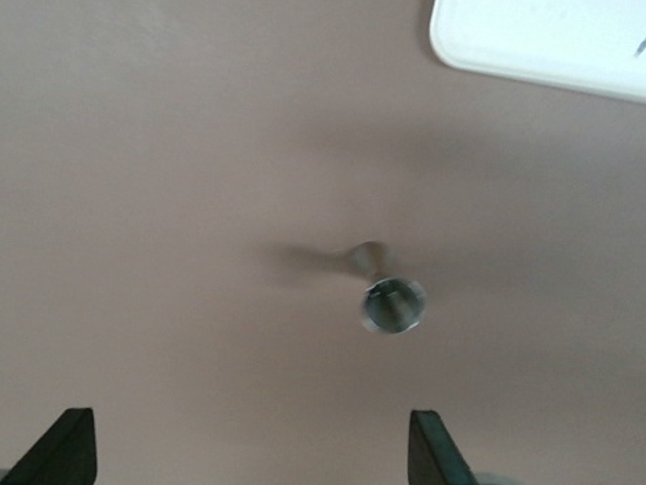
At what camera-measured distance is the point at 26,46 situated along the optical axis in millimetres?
445

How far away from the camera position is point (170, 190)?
1.614ft

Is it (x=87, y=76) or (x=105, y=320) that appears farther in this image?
(x=105, y=320)

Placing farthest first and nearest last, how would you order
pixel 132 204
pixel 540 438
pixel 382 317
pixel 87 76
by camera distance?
pixel 540 438
pixel 132 204
pixel 87 76
pixel 382 317

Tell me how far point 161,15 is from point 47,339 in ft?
1.097

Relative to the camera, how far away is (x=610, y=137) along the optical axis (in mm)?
515

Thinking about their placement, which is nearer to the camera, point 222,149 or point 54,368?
point 222,149

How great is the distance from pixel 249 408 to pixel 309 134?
0.960 feet

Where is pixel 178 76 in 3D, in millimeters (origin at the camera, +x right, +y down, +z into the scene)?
(-129, -147, 464)

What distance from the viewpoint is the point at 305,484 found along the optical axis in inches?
23.50

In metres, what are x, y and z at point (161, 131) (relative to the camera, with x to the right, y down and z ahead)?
(-0.147, -0.101, 0.476)

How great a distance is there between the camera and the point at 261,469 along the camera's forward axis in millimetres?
586

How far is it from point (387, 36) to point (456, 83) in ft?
0.248

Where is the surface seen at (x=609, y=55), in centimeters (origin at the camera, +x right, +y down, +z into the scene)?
(25.5, -16.7, 49.2)

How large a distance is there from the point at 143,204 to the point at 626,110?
45.6cm

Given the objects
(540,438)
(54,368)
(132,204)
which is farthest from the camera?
(540,438)

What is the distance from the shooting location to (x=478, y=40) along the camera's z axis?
478 mm

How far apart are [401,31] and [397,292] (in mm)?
230

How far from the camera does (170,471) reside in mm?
578

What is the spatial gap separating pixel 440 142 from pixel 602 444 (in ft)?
1.286

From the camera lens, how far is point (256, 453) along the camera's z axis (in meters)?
0.580

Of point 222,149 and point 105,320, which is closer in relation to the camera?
point 222,149

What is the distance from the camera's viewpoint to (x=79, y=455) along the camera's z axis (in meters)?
0.138
